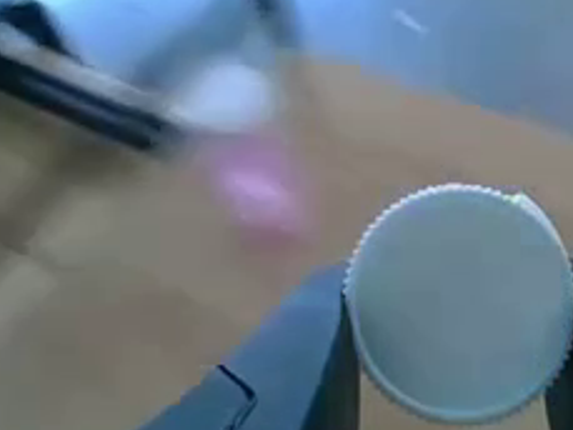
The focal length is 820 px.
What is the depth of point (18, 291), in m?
0.280
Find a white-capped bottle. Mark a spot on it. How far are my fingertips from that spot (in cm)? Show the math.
Where the fingertips would meet: at (457, 295), depth: about 10.9 cm
White-capped bottle: at (459, 301), depth: about 9.1 cm
Ahead = object depth - fingertip depth = 9.1 - 10.9 = -1.8 cm
Right of the fingertips: about -0.2 cm
Down from the fingertips: about -0.2 cm
Total distance = sqrt(ahead^2 + right^2 + down^2) = sqrt((-1.8)^2 + (-0.2)^2 + (-0.2)^2) = 1.8 cm
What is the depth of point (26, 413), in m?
0.248
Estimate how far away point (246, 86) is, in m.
0.334
